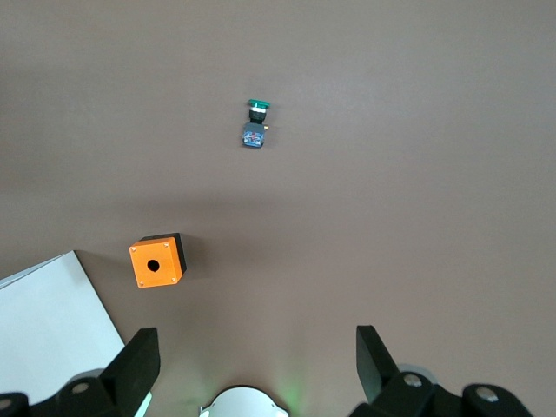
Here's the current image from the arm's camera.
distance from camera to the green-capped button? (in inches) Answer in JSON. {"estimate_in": 22.6}
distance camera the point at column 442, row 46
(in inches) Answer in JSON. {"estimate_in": 22.2}
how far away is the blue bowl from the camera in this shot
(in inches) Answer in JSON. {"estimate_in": null}
